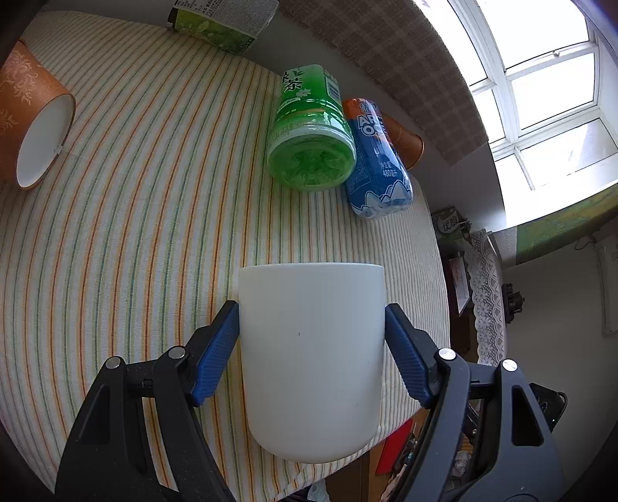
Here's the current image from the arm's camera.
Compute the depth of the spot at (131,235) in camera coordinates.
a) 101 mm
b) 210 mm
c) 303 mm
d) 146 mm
a
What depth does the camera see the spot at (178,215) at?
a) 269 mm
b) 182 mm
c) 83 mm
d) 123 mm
d
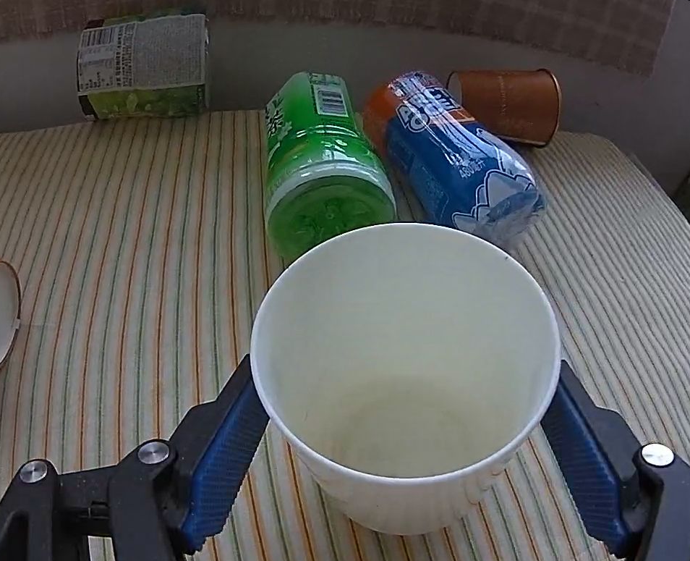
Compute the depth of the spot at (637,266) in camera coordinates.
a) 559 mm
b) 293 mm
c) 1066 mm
b
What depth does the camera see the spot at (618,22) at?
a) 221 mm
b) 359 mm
b
